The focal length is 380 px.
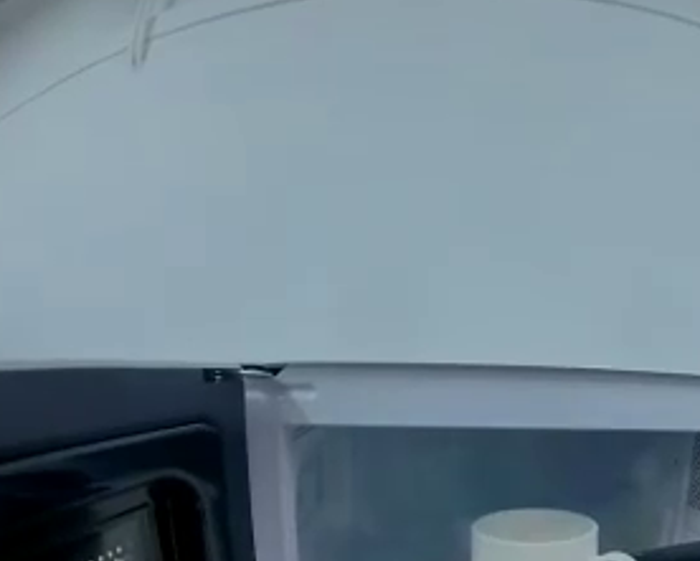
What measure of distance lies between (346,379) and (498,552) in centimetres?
12.0

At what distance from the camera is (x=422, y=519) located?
37.7 centimetres

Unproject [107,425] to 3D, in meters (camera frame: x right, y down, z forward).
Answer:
(-0.073, 0.037, 0.102)

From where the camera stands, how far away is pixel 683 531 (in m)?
0.171

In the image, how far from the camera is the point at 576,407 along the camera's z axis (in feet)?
0.514

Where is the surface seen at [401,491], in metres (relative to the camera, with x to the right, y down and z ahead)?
(0.057, 0.240, 0.393)

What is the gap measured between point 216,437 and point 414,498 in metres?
0.332

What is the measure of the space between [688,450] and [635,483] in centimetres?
8.3

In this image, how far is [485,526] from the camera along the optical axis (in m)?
0.177

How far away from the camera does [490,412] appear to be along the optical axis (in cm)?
16.3

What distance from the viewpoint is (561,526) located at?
0.534 ft

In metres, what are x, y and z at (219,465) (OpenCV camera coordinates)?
(-0.057, 0.072, 0.144)

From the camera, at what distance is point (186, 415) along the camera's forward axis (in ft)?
0.435

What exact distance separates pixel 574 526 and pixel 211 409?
0.199 metres

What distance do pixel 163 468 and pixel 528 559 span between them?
17.2 cm

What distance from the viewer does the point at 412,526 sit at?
0.375m

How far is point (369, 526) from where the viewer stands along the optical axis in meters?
0.379

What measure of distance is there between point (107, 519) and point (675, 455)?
34.6 centimetres
